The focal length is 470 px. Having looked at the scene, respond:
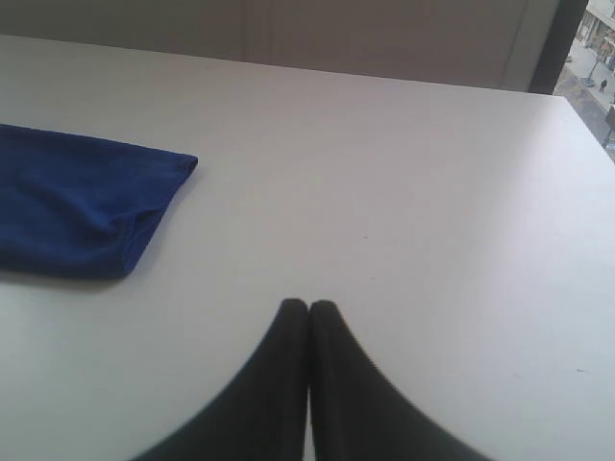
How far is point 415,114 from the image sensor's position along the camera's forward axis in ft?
1.913

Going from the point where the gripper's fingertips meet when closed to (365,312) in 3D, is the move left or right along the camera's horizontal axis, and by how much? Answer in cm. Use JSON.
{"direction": "right", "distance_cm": 4.1}

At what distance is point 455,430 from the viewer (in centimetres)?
25.5

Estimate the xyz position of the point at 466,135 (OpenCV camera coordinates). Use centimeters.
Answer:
(18.4, -8.5, 54.5)

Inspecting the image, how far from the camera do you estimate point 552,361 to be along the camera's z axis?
0.295 m

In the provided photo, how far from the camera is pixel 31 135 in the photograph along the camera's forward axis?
1.478 feet

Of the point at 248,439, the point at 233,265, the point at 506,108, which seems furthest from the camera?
the point at 506,108

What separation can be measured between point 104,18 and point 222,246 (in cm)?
69.3

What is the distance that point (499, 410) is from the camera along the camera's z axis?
0.871ft

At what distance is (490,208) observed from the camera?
427 millimetres

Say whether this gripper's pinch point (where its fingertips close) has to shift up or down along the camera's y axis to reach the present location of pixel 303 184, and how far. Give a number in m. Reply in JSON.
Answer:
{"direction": "up", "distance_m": 0.056}

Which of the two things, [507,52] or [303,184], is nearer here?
[303,184]

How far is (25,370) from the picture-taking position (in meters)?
0.272

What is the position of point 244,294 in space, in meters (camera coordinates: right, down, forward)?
(-0.042, 0.058, 0.326)

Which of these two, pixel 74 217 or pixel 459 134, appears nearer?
pixel 74 217

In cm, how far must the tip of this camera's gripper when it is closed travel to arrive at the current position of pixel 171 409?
17.1

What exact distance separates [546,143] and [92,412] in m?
0.511

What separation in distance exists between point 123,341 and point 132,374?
26mm

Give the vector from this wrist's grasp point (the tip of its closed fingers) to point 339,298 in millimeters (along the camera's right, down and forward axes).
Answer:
(24, 29, 208)

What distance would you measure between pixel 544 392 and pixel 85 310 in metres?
0.285

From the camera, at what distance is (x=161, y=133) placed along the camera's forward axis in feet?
1.664

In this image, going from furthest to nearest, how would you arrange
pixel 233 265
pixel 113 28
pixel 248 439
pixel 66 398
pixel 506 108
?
pixel 113 28, pixel 506 108, pixel 233 265, pixel 66 398, pixel 248 439

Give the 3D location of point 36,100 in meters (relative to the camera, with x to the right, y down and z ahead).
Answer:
(-0.315, -0.129, 0.560)

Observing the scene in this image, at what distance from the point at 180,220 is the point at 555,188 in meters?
0.352

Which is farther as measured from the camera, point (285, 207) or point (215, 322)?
point (285, 207)

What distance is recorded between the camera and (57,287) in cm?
32.3

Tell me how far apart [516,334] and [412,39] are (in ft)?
2.287
